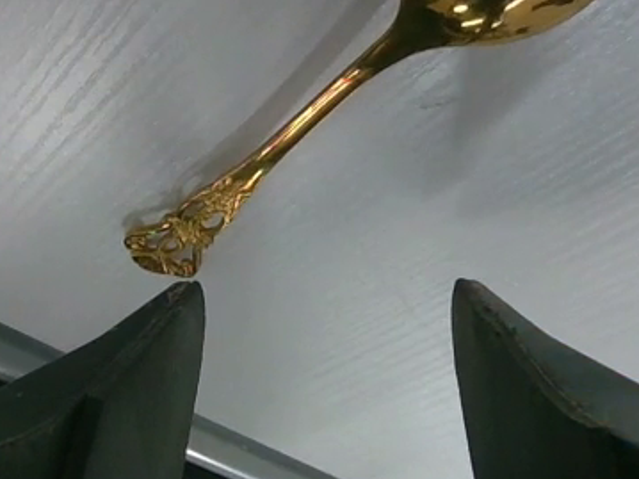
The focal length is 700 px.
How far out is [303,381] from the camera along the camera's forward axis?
0.24 m

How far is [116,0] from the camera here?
12.8cm

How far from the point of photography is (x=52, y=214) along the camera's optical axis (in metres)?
0.18

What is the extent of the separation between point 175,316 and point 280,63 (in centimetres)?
5.3

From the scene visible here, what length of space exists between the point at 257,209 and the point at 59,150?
48mm

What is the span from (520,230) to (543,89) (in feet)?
0.14

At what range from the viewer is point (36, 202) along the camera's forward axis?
0.18m

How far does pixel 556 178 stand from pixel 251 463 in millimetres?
196

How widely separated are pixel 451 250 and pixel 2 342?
15.7cm

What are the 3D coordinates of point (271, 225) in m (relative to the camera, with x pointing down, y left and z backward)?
(-0.004, 0.012, -0.175)

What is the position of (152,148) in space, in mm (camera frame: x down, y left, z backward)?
(-21, 38, -158)

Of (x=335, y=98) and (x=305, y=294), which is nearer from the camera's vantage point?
(x=335, y=98)

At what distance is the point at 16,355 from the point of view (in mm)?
240

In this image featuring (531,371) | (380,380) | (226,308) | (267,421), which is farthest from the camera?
(267,421)

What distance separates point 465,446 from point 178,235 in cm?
14.6

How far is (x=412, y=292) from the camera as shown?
190 millimetres

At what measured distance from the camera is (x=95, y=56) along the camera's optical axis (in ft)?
0.46

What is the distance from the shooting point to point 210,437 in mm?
281

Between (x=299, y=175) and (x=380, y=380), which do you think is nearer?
(x=299, y=175)

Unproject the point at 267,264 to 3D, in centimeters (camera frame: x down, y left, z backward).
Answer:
(0.7, 1.4, -18.8)

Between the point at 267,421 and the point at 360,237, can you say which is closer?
the point at 360,237

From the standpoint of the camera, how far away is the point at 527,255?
0.565 ft

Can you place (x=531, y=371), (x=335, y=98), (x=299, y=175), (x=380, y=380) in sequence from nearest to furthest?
(x=531, y=371), (x=335, y=98), (x=299, y=175), (x=380, y=380)
